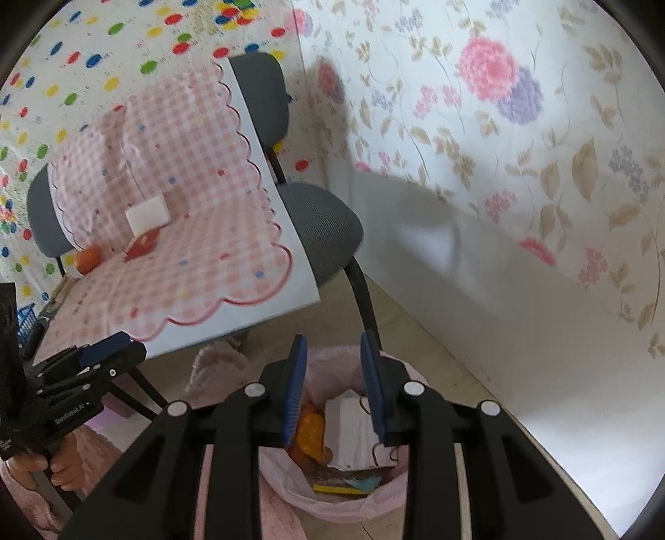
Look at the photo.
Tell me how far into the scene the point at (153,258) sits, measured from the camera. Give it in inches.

The camera is 14.3 inches from the point at (153,258).

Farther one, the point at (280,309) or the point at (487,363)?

My answer is the point at (487,363).

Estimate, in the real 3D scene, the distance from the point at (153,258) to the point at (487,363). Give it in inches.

Close to 29.2 inches.

